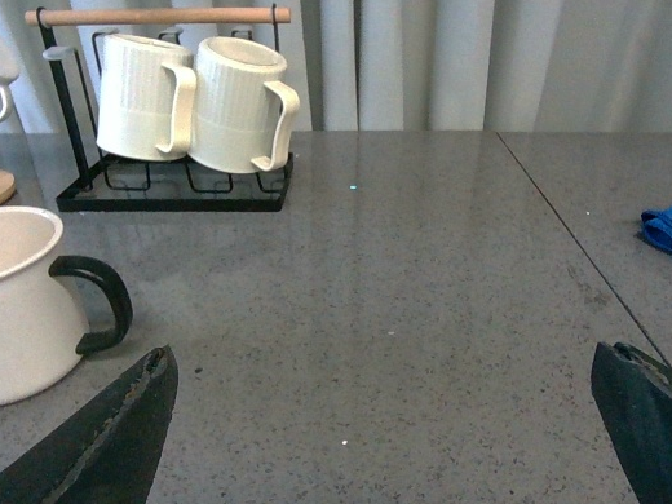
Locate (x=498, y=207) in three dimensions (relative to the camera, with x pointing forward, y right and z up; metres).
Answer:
(0.516, 0.162, 0.045)

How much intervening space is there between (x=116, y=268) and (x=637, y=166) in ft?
1.91

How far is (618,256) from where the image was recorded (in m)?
0.44

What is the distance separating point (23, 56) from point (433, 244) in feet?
1.96

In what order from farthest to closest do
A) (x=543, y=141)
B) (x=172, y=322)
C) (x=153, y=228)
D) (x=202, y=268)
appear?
(x=543, y=141) → (x=153, y=228) → (x=202, y=268) → (x=172, y=322)

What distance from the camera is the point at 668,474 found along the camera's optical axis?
8.1cm

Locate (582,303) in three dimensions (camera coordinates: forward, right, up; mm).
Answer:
(381, 181, -38)

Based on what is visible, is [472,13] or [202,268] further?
[472,13]

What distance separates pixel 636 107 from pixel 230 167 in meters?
0.61

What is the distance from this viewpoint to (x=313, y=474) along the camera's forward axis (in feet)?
0.85

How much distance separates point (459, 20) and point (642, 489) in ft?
2.19

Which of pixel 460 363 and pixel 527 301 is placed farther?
pixel 527 301

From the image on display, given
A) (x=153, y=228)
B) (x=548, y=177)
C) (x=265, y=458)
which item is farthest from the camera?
(x=548, y=177)

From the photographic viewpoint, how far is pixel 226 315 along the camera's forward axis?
368 millimetres

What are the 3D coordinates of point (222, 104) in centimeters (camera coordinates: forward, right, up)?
(43.2, -9.6, 12.6)

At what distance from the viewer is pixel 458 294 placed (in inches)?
15.37

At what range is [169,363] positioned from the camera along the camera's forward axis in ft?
0.32

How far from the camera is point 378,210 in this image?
515 mm

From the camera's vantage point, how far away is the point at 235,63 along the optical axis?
413mm

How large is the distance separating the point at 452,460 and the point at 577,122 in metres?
0.64

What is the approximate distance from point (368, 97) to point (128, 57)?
36.9 centimetres

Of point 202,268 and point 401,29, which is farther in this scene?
point 401,29

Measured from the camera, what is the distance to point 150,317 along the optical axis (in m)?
0.36
